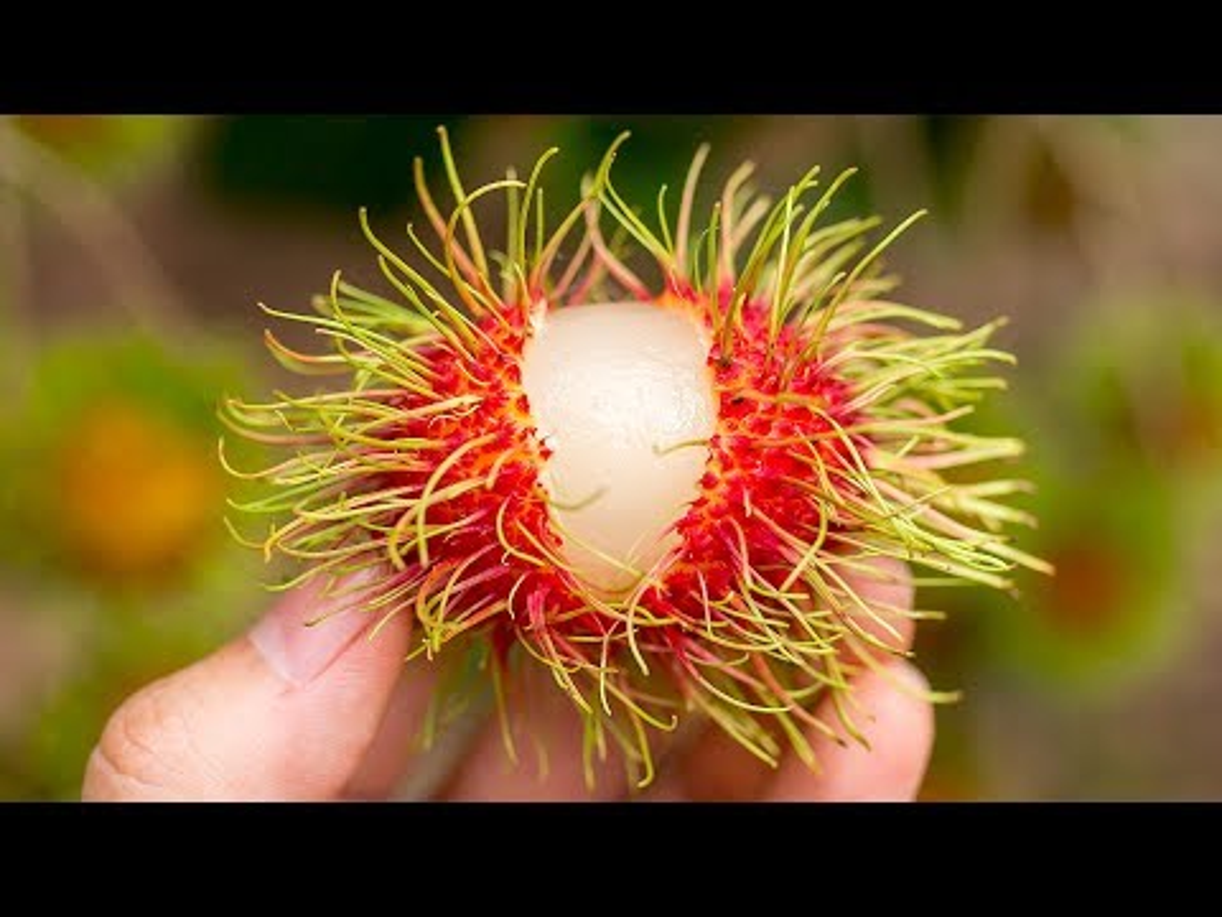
Distance of the rambutan fruit at pixel <635, 459> relative to the white fruit flesh at pixel <619, 431>? In cm, please. 0.3
what is distance of the rambutan fruit at pixel <635, 459> to the camera
In cm, please. 21.6
What's the minimum gripper opening that fits around the rambutan fruit at pixel <635, 459>? In cm, please. 7.7
Tell me the distance from the viewpoint to the white fruit flesh. In cm, please. 21.5
